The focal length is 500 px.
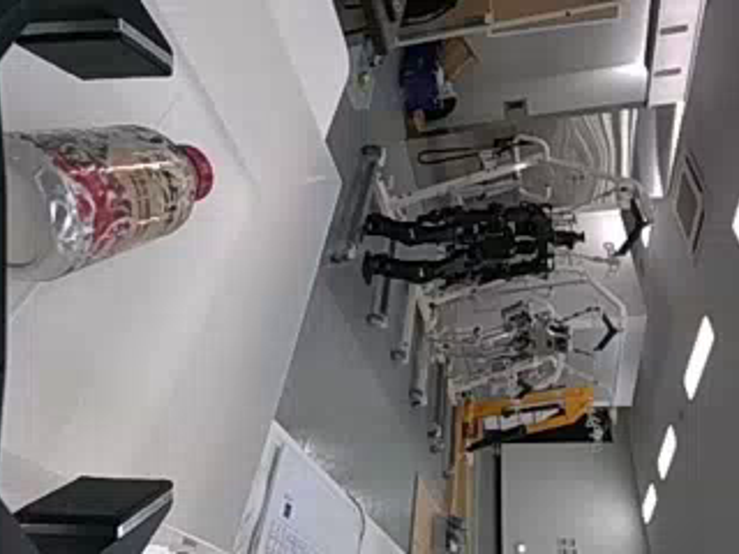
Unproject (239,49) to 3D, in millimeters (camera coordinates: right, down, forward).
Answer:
(-103, -183, 414)

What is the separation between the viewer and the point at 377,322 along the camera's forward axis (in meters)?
3.33

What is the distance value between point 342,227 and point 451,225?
25.54 inches

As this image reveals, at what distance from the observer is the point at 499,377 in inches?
194.78

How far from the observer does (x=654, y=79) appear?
428.6cm

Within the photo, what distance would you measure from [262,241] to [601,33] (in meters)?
5.46

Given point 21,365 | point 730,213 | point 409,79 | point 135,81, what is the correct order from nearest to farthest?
1. point 21,365
2. point 135,81
3. point 730,213
4. point 409,79

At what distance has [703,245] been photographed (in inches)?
173.53

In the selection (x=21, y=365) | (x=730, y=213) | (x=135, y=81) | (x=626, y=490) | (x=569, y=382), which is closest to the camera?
(x=21, y=365)

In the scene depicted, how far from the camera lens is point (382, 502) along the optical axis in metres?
3.22

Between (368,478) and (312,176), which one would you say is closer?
(312,176)

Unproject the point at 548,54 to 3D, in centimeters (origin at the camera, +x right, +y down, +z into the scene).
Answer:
(187.0, -233.2, 503.3)

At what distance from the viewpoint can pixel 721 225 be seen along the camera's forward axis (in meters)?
4.02

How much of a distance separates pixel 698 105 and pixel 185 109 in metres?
5.26

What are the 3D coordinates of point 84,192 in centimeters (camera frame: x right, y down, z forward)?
(-12.5, -3.7, 23.5)

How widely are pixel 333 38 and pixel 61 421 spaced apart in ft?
2.24

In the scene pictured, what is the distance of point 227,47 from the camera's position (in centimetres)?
41.5

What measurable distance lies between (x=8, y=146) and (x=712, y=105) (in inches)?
202.71

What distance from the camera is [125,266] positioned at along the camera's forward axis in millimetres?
353

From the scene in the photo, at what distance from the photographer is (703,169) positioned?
4.30 metres

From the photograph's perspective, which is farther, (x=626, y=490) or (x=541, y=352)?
(x=626, y=490)

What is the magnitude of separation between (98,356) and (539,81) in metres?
5.79

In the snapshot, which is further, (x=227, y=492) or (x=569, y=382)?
(x=569, y=382)
